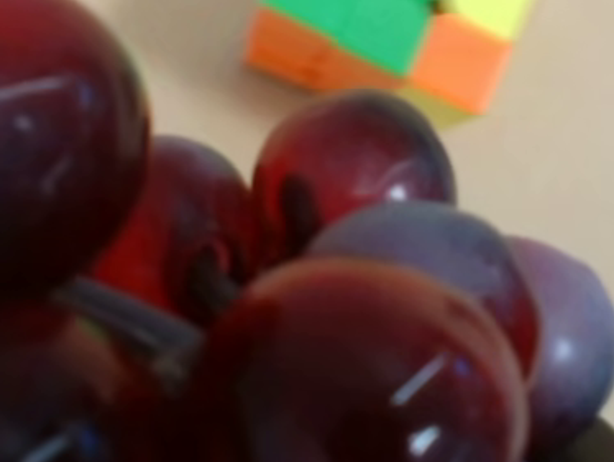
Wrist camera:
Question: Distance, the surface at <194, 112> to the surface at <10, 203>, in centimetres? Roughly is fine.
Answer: Roughly 20 cm.

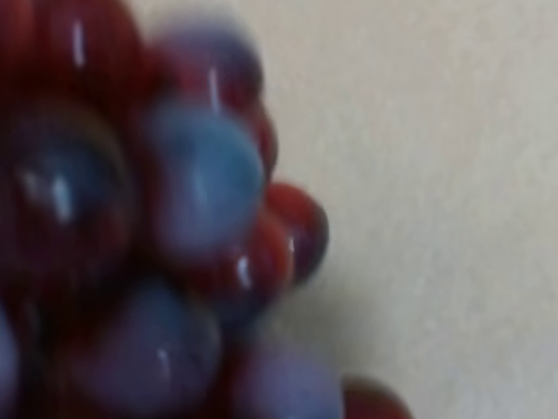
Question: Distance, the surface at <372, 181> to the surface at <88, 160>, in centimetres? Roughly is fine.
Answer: Roughly 8 cm.

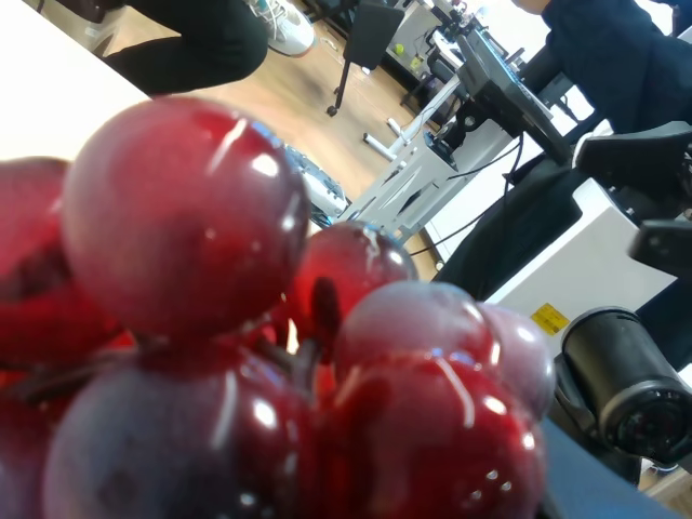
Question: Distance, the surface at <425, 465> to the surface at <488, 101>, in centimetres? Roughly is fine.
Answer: Roughly 100 cm.

